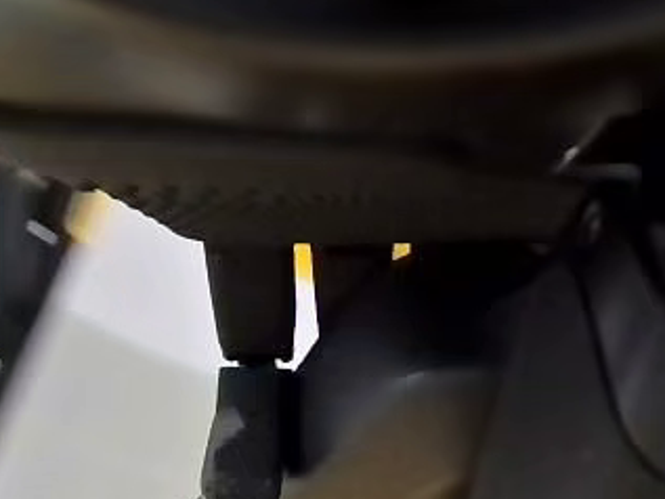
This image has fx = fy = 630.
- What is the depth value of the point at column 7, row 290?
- Its depth is about 55.6 cm.
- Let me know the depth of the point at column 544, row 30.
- 4.9 cm, roughly.
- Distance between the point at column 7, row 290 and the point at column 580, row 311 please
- roughly 57.3 cm
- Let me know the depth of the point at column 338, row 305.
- Depth: 10.6 cm.
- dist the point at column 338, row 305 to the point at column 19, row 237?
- Looks like 49.8 cm.
